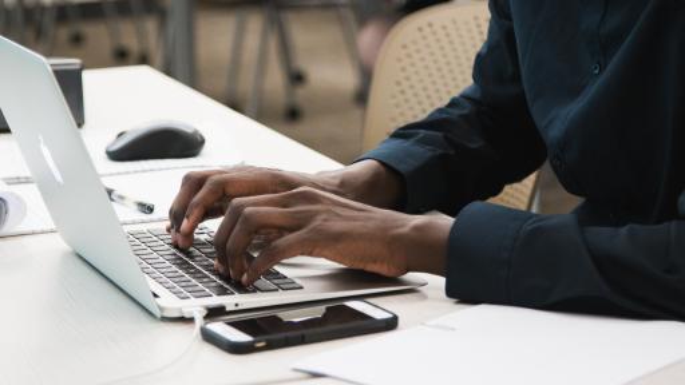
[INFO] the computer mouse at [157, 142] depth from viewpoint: 192 cm
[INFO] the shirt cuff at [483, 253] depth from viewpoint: 150 cm
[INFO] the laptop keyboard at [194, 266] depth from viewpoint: 153 cm
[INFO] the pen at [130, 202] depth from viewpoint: 175 cm
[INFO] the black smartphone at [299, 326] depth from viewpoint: 142 cm
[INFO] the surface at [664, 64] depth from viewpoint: 157 cm
